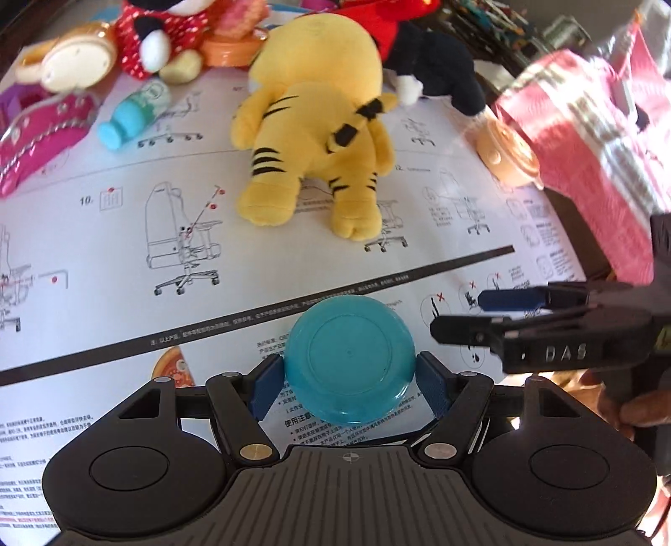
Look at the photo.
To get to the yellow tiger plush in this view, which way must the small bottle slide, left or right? right
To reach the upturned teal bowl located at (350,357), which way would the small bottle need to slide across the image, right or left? right
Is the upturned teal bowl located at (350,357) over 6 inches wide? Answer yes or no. no
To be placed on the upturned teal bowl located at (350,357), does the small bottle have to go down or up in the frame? down
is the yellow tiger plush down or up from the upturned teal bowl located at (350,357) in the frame up
